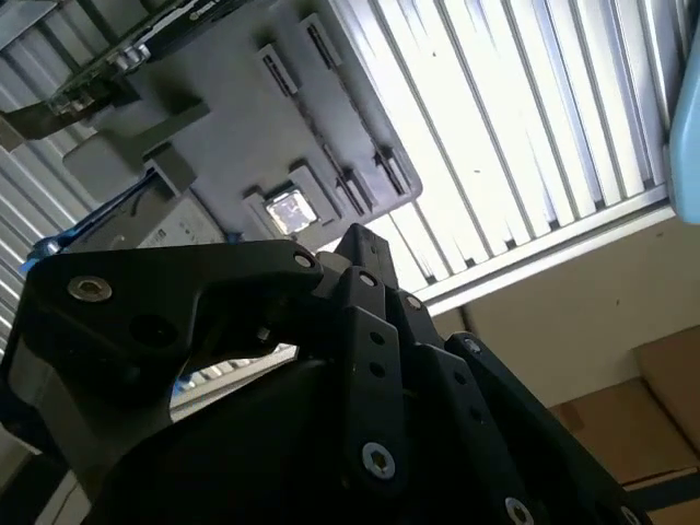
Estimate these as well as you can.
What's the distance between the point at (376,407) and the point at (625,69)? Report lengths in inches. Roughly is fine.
14 inches
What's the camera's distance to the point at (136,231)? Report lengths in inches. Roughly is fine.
11 inches
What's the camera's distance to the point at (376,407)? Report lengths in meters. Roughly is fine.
0.07 meters
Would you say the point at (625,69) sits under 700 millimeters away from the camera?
Yes
